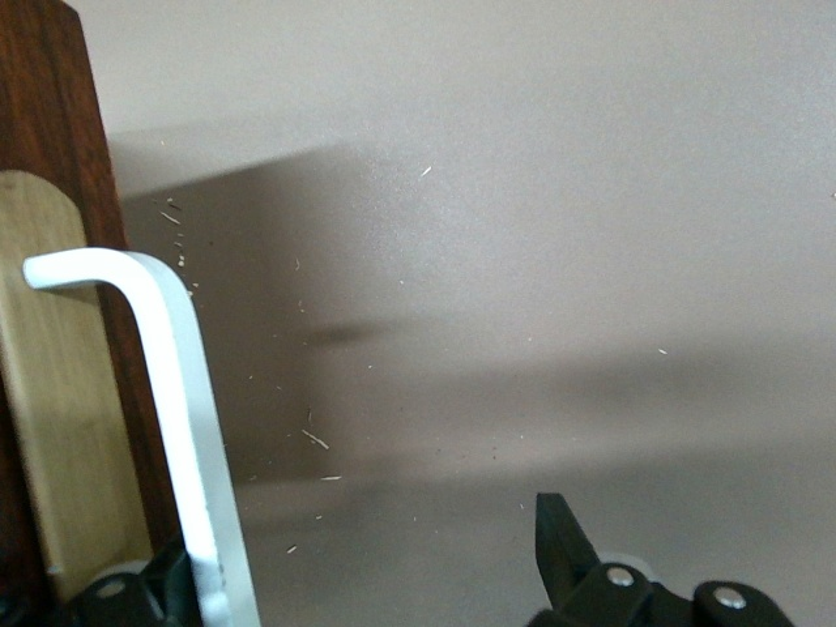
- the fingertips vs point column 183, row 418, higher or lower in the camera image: Lower.
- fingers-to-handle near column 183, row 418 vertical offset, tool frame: Up 4cm.
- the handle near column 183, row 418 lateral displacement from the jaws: Left 4cm.
